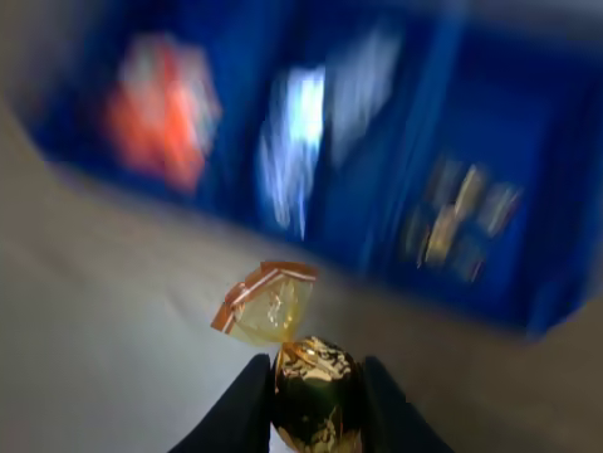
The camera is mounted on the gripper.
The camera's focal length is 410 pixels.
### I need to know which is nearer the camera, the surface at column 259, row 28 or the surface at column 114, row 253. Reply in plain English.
When the surface at column 259, row 28 and the surface at column 114, row 253 are compared by distance to the camera, the closer is the surface at column 259, row 28.

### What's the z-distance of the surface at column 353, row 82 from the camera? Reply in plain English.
Looking through the camera, the surface at column 353, row 82 is about 0.234m away.

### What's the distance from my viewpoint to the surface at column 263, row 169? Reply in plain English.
The distance from the camera to the surface at column 263, row 169 is 0.232m.

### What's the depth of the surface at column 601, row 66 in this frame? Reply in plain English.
The distance between the lens and the surface at column 601, row 66 is 0.228m.

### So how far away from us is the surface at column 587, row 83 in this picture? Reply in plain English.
Seen from the camera, the surface at column 587, row 83 lies at a depth of 0.237m.

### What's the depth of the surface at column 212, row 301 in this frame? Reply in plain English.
The distance from the camera to the surface at column 212, row 301 is 0.252m.

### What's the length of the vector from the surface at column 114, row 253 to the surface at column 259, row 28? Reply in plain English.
The vector from the surface at column 114, row 253 to the surface at column 259, row 28 has a length of 0.159m.

